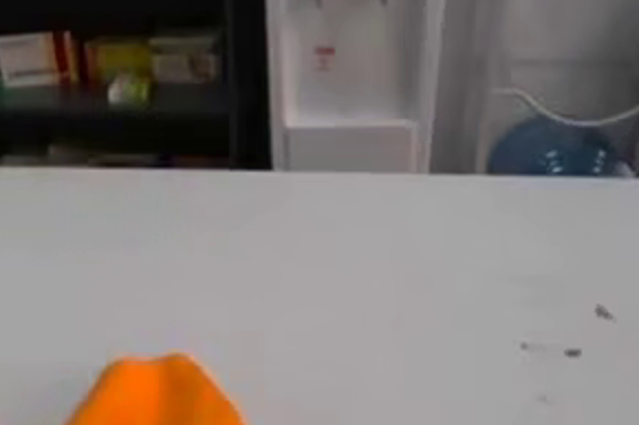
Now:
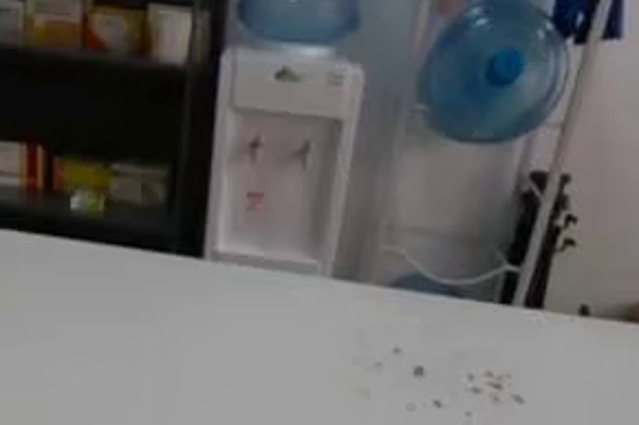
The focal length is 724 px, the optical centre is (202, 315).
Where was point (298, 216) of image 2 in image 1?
[383, 68]
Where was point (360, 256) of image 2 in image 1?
[464, 108]
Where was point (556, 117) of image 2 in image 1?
out of view
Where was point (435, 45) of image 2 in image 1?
out of view
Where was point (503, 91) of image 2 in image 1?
out of view
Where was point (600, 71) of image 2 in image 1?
out of view
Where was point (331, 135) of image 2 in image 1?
out of view
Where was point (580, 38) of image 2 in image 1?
out of view
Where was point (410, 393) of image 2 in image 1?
out of view
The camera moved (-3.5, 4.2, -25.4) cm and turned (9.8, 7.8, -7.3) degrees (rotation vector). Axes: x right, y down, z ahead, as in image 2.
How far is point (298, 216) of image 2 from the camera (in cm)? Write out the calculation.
Same point in image 1: (383, 68)
Lens distortion: small
Without the rotation = (383, 68) rotated by (-9.8, -7.8, 7.3) degrees = (296, 221)
Parallax in y = 221 - 216 = 5 px, too small to triangulate
Depth by eye ≈ 162.5 cm
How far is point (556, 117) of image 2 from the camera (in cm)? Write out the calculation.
Same point in image 1: out of view, so can't triangulate
Depth by eye ≈ 163.8 cm
